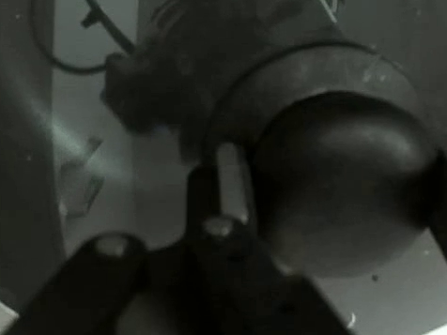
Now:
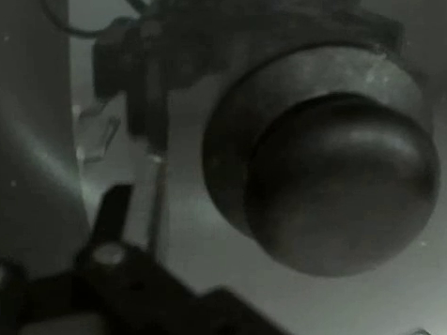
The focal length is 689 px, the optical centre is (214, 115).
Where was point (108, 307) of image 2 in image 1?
on the gripper
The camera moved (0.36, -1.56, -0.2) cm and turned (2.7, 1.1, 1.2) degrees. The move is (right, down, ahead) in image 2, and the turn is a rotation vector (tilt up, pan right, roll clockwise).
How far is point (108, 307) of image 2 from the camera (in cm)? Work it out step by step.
In image 1: it moves with the camera, so can't triangulate
Depth by eye ≈ 10.7 cm
